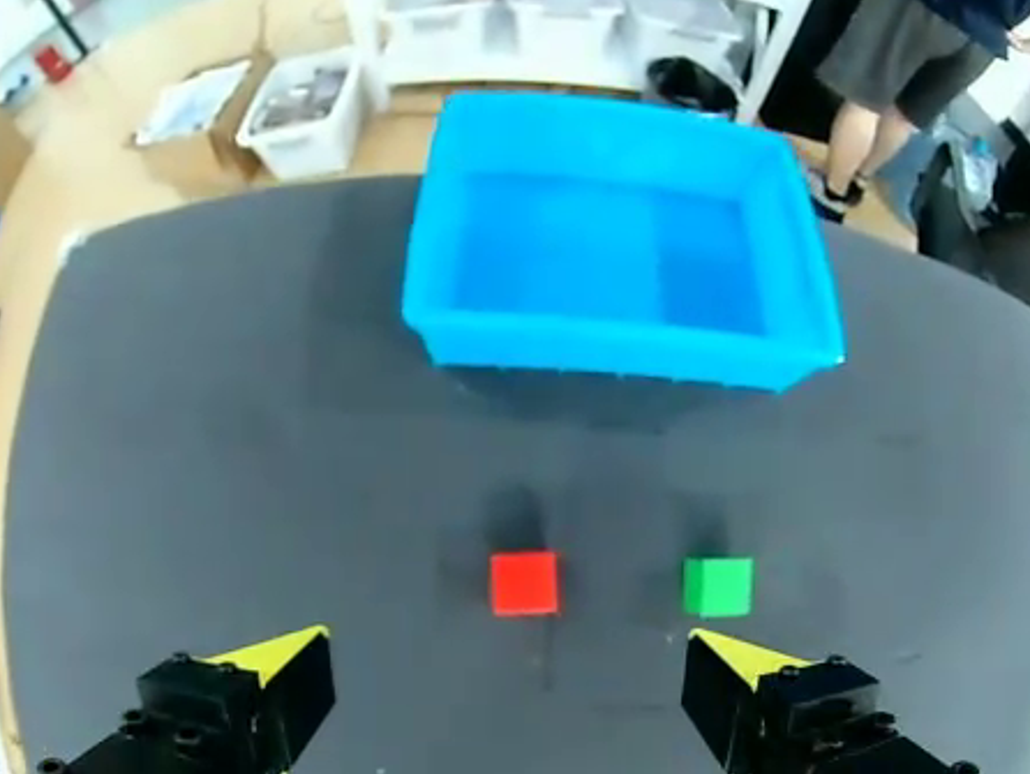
- From the red cube at pixel (x=525, y=578), in which camera directions and by how much does the blue plastic box at pixel (x=596, y=236) lie? Left/right, up/down, forward/back please. Round it.
- 5 centimeters right, 20 centimeters up, 6 centimeters forward
- Down or up in the picture: which way must the blue plastic box at pixel (x=596, y=236) go to end up at the small green cube at pixel (x=714, y=583)?
- Down
- With the small green cube at pixel (x=714, y=583) as the goal, is the required motion of the red cube at pixel (x=525, y=578) to the left or to the right in the image?
- Right
